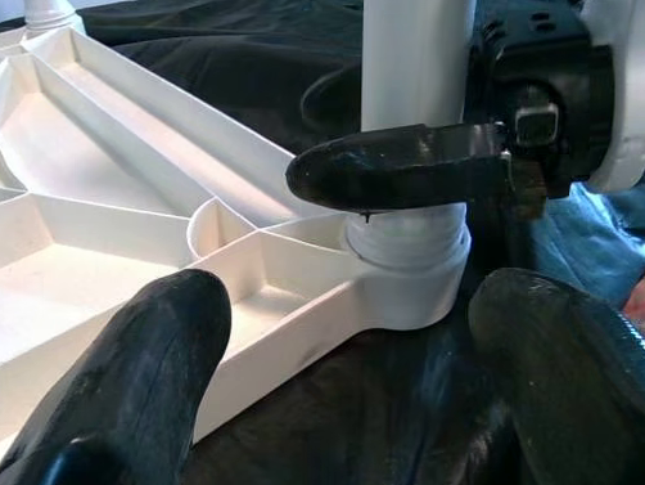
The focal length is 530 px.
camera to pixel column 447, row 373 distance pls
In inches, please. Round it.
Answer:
8 inches
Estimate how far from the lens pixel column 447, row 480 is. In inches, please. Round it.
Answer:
6 inches
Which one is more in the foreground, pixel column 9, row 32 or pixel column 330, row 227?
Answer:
pixel column 330, row 227
